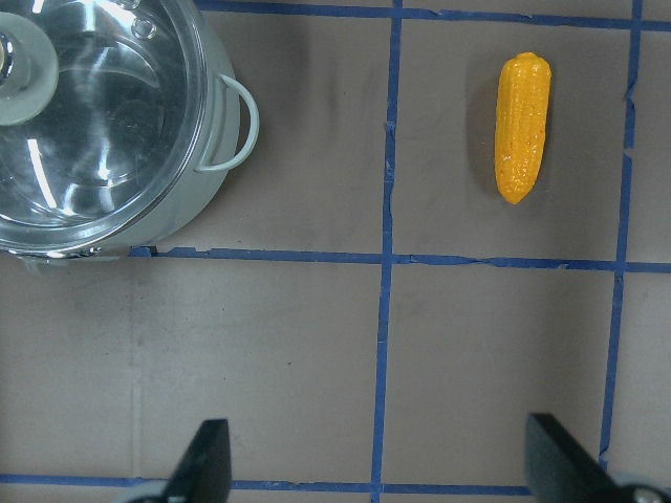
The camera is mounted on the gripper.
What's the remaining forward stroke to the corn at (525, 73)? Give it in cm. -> About 29.3 centimetres, forward only.
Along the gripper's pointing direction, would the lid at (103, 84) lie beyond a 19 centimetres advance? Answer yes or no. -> Yes
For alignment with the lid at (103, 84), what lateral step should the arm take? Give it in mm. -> 201 millimetres left to line up with the lid at (103, 84).
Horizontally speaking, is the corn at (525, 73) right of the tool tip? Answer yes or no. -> Yes
